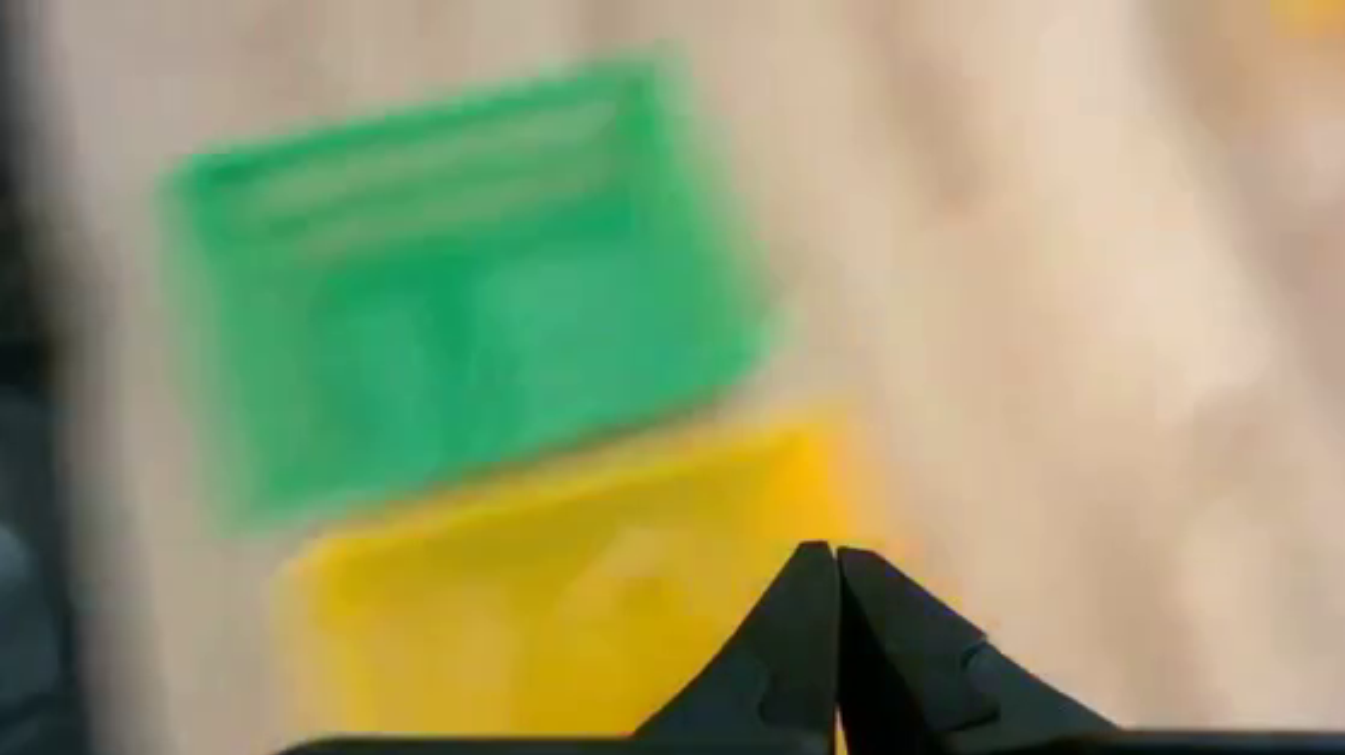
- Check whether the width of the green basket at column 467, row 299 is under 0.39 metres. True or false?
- True
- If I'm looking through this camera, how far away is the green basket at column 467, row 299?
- 0.279 metres
